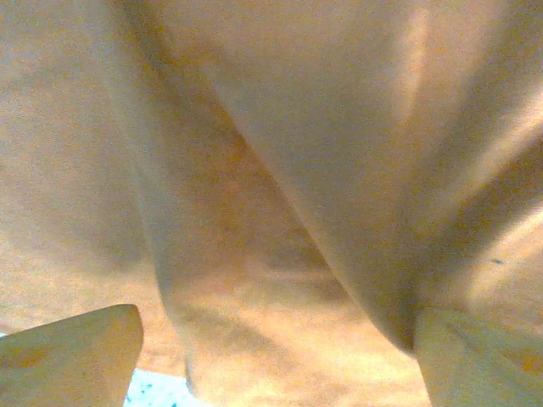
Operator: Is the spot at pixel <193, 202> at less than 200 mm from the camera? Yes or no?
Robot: yes
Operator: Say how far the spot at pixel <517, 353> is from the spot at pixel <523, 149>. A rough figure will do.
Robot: 49 mm
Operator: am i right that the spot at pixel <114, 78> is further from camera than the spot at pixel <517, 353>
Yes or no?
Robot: yes
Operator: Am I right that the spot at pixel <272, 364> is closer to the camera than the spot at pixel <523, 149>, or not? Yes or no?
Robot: no
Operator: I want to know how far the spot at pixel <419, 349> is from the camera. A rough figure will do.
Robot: 91 mm
